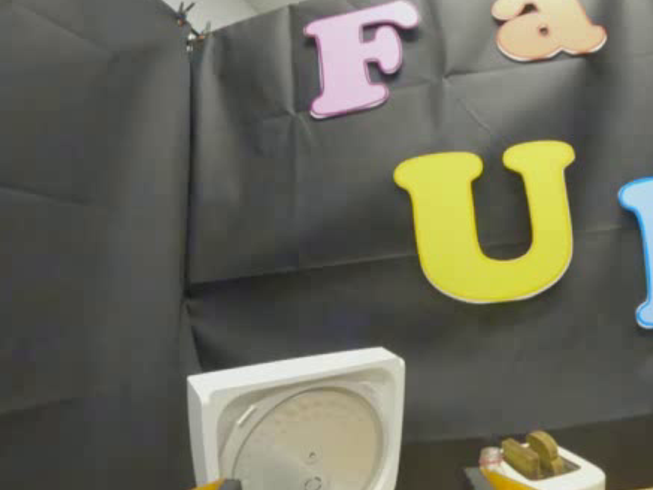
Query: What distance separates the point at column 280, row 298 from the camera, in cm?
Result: 103.0 cm.
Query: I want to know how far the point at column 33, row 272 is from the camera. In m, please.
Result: 0.715 m.
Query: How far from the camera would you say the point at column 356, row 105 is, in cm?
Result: 107.9 cm.
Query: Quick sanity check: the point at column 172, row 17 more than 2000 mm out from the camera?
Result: No.
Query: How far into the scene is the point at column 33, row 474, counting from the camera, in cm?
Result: 58.6 cm.
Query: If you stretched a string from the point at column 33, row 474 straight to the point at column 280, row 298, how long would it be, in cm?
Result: 65.1 cm.
